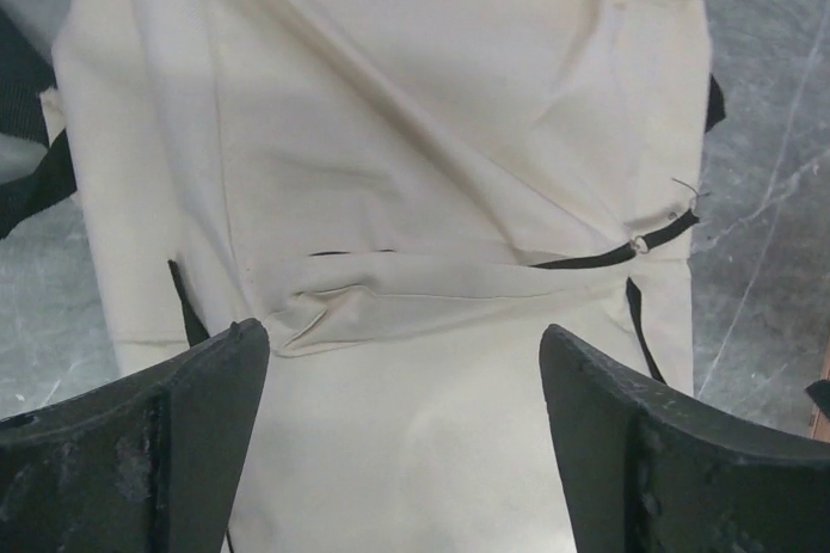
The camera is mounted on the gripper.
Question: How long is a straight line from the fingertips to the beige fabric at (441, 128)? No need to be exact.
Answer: Looks like 4 in.

